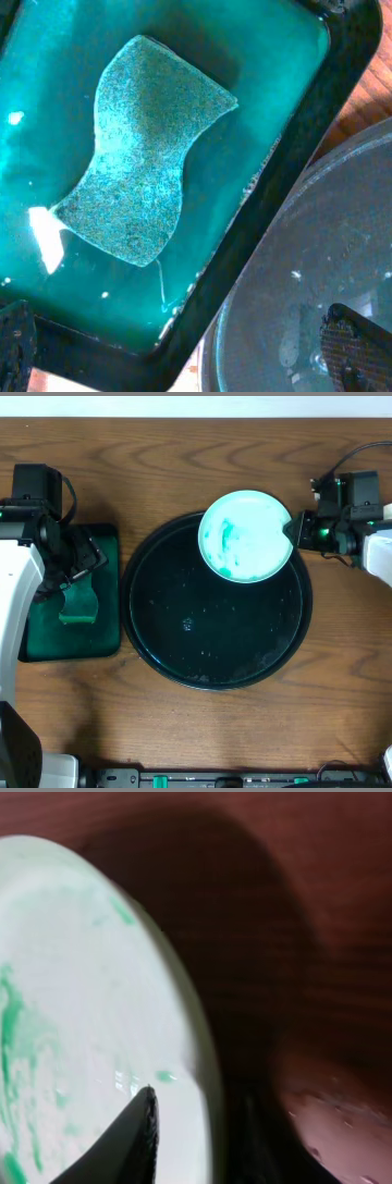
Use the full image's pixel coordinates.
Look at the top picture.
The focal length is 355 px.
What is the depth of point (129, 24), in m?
0.202
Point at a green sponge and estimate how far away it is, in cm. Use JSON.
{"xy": [138, 152], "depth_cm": 21.9}
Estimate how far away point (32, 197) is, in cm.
22.2
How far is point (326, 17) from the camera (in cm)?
20.9
